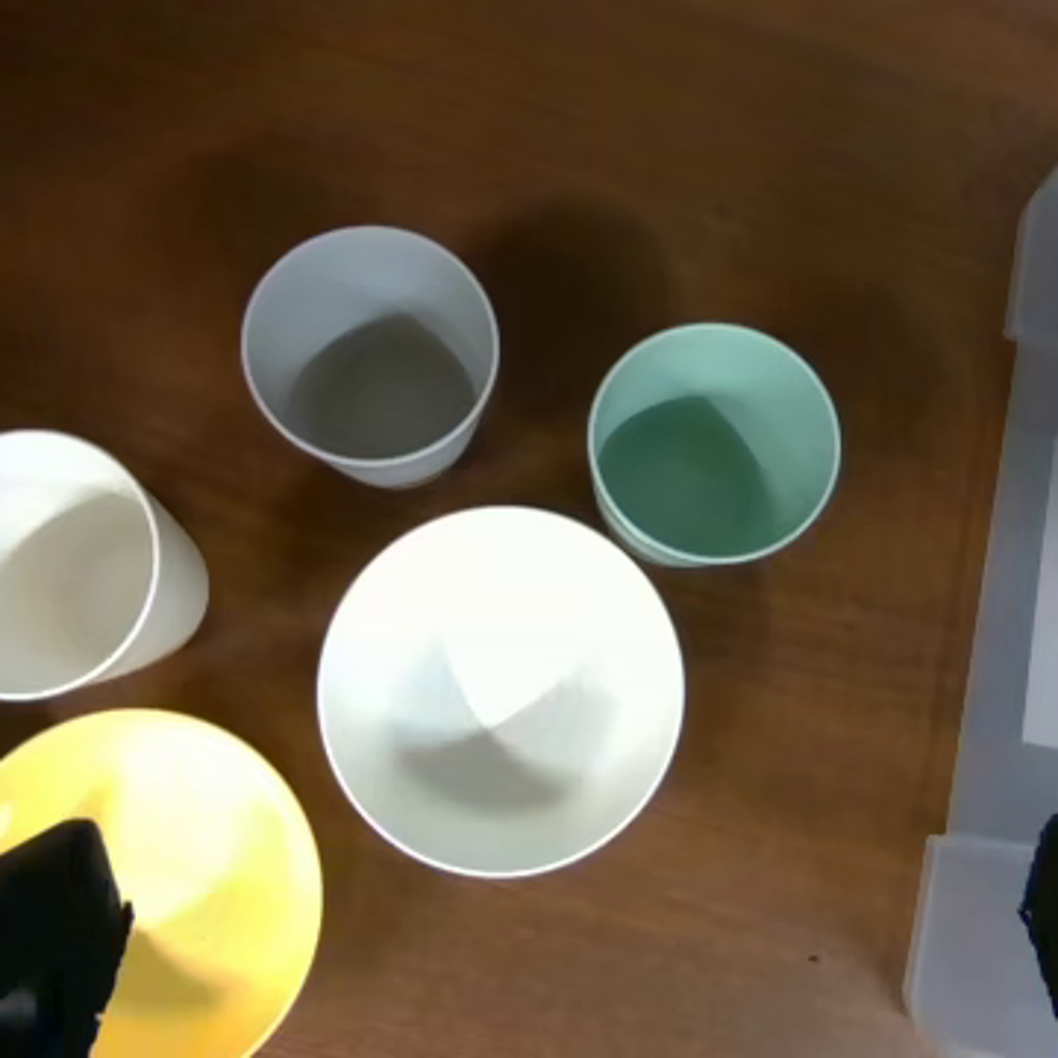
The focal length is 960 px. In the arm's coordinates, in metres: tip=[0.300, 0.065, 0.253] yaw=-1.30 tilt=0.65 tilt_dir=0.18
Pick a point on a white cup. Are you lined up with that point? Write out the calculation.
White cup: at (48, 577)
Going straight down, the gripper lands at: (530, 760)
Gap right in the image ≈ -0.175 m
Gap up in the image ≈ 0.063 m
Image right, in the arm's axes = (cos(yaw), sin(yaw)) = (cos(-1.30), sin(-1.30)) = (0.267, -0.964)
Image up, in the arm's axes = (-sin(yaw), cos(yaw)) = (0.964, 0.267)
Move = gap right × image right + gap up × image up = -0.175 × (0.267, -0.964) + 0.063 × (0.964, 0.267) = (0.014, 0.186) m
Goal = tip + move = (0.300, 0.065) + (0.014, 0.186) = (0.314, 0.251) m
Distance to move = √(0.014² + 0.186²) = 0.187 m
Lined up (within 0.02 m)? 0.187 ≥ 0.02, so no
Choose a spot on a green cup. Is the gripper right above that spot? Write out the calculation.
Green cup: at (715, 436)
Going straight down, the gripper lands at: (530, 760)
Gap right in the image ≈ 0.068 m
Gap up in the image ≈ 0.123 m
Image right, in the arm's axes = (cos(yaw), sin(yaw)) = (cos(-1.30), sin(-1.30)) = (0.267, -0.964)
Image up, in the arm's axes = (-sin(yaw), cos(yaw)) = (0.964, 0.267)
Move = gap right × image right + gap up × image up = 0.068 × (0.267, -0.964) + 0.123 × (0.964, 0.267) = (0.137, -0.033) m
Goal = tip + move = (0.300, 0.065) + (0.137, -0.033) = (0.437, 0.032) m
Distance to move = √(0.137² + (-0.033)²) = 0.141 m
Lined up (within 0.02 m)? 0.141 ≥ 0.02, so no
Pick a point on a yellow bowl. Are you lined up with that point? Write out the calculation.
Yellow bowl: at (142, 768)
Going straight down, the gripper lands at: (530, 760)
Gap right in the image ≈ -0.137 m
Gap up in the image ≈ -0.004 m
Image right, in the arm's axes = (cos(yaw), sin(yaw)) = (cos(-1.30), sin(-1.30)) = (0.267, -0.964)
Image up, in the arm's axes = (-sin(yaw), cos(yaw)) = (0.964, 0.267)
Move = gap right × image right + gap up × image up = -0.137 × (0.267, -0.964) + (-0.004) × (0.964, 0.267) = (-0.040, 0.131) m
Goal = tip + move = (0.300, 0.065) + (-0.040, 0.131) = (0.260, 0.196) m
Distance to move = √((-0.040)² + 0.131²) = 0.137 m
Lined up (within 0.02 m)? 0.137 ≥ 0.02, so no
